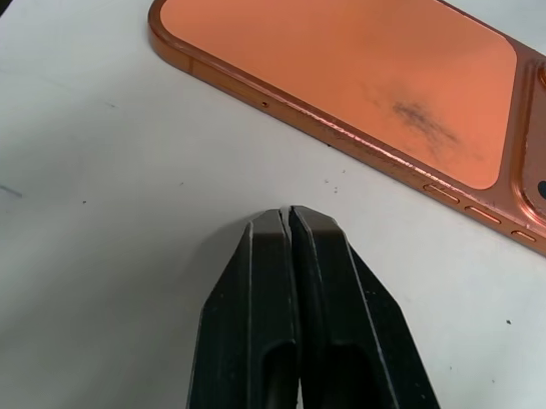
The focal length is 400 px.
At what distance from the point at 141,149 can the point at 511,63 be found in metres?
0.126

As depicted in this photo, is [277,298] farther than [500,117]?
No

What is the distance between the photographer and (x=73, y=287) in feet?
0.289

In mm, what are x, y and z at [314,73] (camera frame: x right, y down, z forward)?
(12, -37, 113)

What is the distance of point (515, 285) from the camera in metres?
0.116

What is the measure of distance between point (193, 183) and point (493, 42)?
0.379 feet

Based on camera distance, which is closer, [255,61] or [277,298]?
[277,298]

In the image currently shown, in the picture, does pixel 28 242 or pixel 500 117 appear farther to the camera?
pixel 500 117

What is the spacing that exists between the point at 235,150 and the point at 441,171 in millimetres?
58

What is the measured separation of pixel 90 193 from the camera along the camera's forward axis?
97 millimetres

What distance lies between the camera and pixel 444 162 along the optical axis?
0.114 metres

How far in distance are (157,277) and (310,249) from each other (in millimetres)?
42

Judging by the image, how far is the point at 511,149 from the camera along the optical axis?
0.122 m

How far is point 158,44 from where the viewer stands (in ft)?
0.355

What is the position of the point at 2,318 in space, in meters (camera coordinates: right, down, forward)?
(-0.058, 0.025, 0.083)

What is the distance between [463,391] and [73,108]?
124mm

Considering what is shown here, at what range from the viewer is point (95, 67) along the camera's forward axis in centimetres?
10.8

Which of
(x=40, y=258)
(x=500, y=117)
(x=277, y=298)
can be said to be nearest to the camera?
(x=277, y=298)

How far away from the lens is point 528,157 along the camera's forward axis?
121 millimetres

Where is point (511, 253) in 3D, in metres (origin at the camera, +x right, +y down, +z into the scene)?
(0.071, 0.015, 0.119)

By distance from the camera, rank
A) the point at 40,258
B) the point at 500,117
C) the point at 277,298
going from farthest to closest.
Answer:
the point at 500,117 > the point at 40,258 > the point at 277,298

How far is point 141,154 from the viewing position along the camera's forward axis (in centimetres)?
10.2

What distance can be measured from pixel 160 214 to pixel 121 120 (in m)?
0.028
